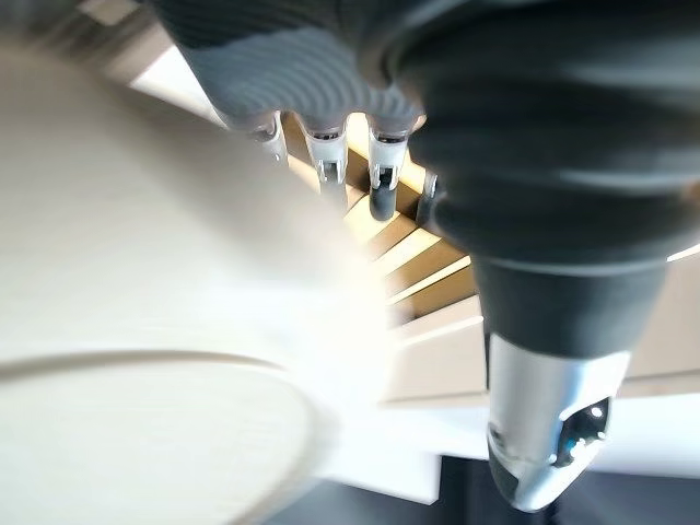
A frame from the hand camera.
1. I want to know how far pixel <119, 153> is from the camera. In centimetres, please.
8.1 cm
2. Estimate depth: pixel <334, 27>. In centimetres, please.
6.5 cm
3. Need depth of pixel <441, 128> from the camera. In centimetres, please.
6.3 cm
